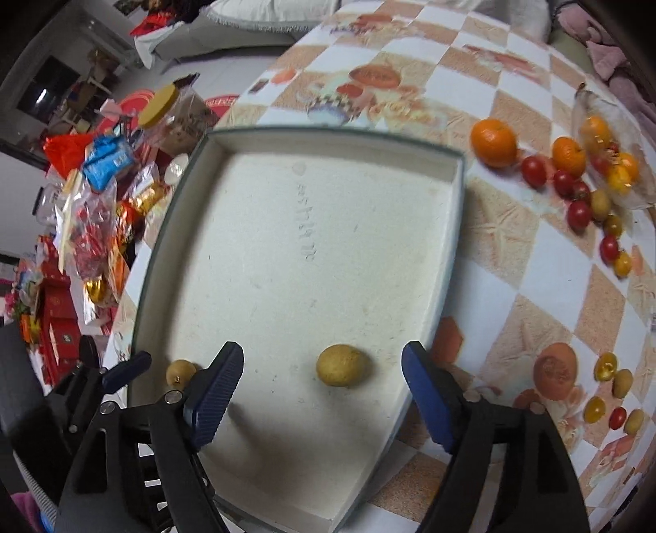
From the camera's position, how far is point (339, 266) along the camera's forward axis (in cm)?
16.2

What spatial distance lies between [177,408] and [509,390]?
7.30 inches

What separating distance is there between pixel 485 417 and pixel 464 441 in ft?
0.047

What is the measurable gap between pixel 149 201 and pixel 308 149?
0.412 m

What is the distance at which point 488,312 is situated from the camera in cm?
13.6

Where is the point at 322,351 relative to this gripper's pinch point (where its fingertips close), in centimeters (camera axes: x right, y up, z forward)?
(-0.1, -0.6, 1.4)

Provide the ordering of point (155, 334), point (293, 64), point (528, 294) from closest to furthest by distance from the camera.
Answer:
1. point (528, 294)
2. point (155, 334)
3. point (293, 64)

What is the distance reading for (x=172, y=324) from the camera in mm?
195

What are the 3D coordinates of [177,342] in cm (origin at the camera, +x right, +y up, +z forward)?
(-12.7, -5.5, 19.1)

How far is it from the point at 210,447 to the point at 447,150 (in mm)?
288

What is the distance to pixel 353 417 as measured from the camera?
146 mm

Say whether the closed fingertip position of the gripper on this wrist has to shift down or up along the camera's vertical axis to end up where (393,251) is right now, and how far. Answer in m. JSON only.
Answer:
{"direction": "up", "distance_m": 0.054}

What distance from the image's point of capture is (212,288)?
186 mm

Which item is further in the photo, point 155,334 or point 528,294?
point 155,334

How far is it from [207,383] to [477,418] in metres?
0.095

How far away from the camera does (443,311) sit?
0.144 m

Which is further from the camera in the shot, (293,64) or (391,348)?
(293,64)

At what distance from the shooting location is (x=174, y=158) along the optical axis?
1.355ft

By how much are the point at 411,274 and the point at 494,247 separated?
0.208ft

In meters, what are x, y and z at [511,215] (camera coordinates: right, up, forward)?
(0.134, 0.045, 0.138)

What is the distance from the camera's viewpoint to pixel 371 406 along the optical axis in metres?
0.145

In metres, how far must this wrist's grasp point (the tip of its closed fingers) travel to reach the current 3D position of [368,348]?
0.036

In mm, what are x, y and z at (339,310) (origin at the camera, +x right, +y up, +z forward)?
(11, -20, 158)

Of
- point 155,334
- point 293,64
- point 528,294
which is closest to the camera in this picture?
point 528,294

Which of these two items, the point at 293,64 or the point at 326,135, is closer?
the point at 326,135

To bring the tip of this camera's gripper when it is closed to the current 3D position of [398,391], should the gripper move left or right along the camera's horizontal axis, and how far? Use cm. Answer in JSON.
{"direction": "right", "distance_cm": 4.7}

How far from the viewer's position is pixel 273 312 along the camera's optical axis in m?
0.169
